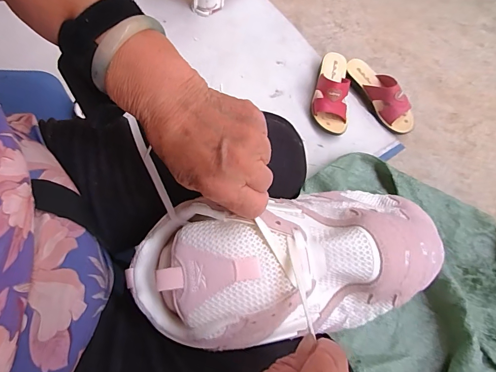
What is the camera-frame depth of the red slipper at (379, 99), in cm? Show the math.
Edges: (356, 59), (408, 133)
Real span across the view: about 23.1 cm
Apparent span = sqrt((408 - 356)^2 + (133 - 59)^2) = 90 px
Focal length: about 340 px
Distance = focal length * real span / apparent span = 340 * 23.1 / 90 = 87.3 cm
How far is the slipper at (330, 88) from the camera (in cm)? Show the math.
Edges: (333, 52), (327, 132)
Real span across the view: about 20.1 cm
Apparent span = sqrt((333 - 327)^2 + (132 - 52)^2) = 80 px
Distance = focal length * real span / apparent span = 340 * 20.1 / 80 = 85.4 cm
